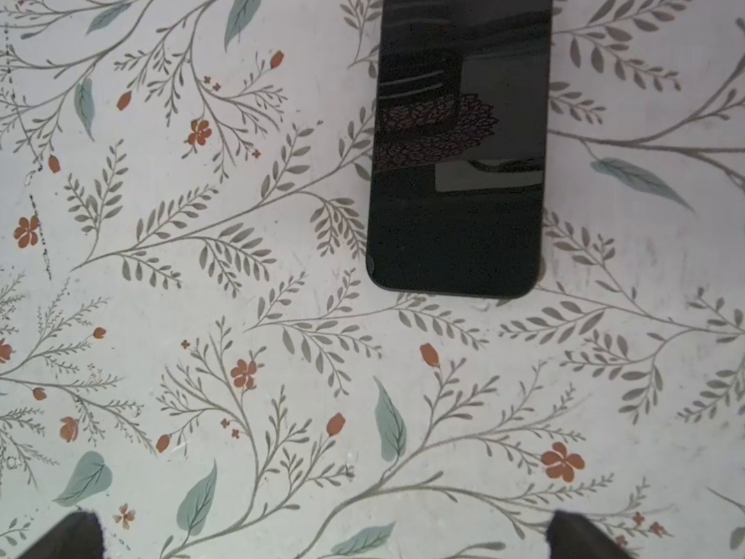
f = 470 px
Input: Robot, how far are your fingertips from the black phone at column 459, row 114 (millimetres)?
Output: roughly 169 millimetres
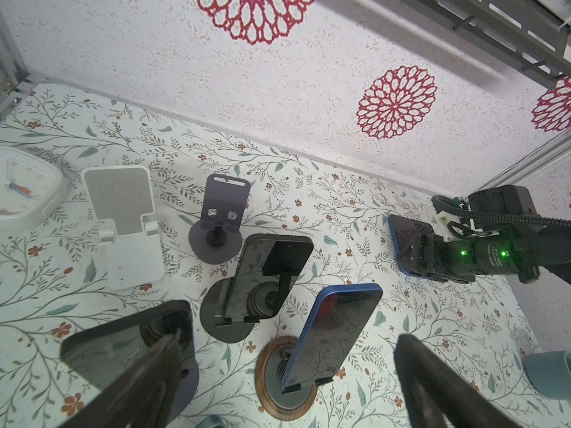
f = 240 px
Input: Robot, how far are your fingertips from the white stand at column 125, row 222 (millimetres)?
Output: roughly 299 millimetres
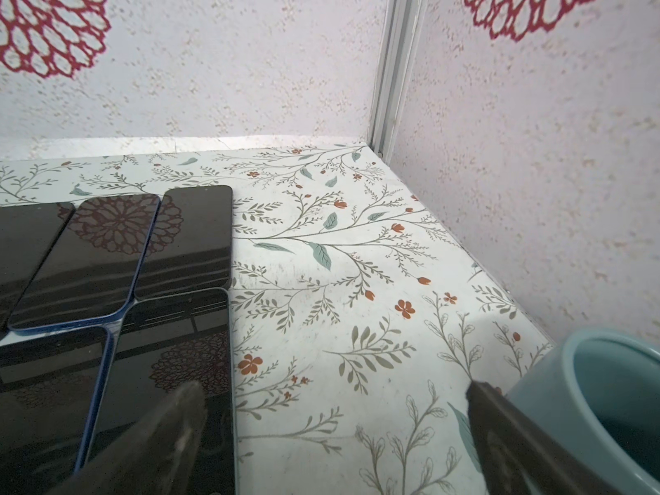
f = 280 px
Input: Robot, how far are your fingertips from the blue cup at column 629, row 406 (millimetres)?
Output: roughly 177 millimetres
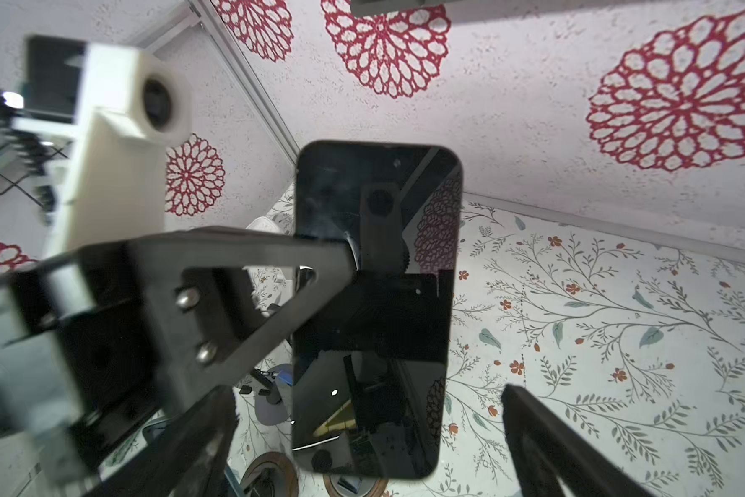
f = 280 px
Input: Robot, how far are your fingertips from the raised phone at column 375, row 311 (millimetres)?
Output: roughly 40 millimetres
